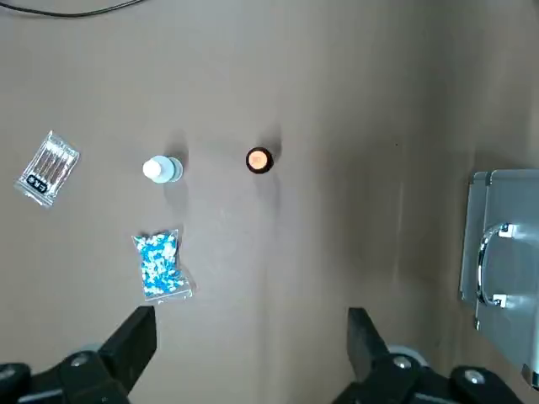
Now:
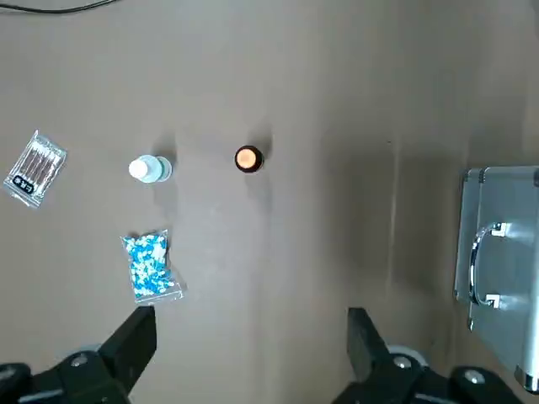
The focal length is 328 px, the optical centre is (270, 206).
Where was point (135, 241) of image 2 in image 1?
[145, 240]
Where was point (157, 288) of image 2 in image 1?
[166, 287]
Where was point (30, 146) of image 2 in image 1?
[44, 147]
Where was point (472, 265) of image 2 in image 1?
[480, 265]
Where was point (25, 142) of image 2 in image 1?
[39, 143]
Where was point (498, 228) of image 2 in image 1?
[506, 229]
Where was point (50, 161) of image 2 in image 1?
[64, 161]
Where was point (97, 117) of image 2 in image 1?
[109, 118]
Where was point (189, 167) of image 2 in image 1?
[199, 168]
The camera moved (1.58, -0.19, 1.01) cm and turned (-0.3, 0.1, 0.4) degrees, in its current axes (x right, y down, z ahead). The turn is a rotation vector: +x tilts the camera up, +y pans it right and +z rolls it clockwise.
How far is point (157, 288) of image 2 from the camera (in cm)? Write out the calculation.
In image 1: (166, 287)
Lens distortion: small
Without the rotation = (166, 287) rotated by (0.3, -0.1, -0.4) degrees = (166, 286)
Shift in x = 166 - 157 = 9 px, too small to triangulate
Estimated depth ≈ 61.8 cm
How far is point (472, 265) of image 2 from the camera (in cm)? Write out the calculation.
In image 1: (480, 265)
Lens distortion: small
Without the rotation = (480, 265) rotated by (0.3, -0.1, -0.4) degrees = (479, 262)
Shift in x = 479 - 472 = 7 px, too small to triangulate
Estimated depth ≈ 41.1 cm
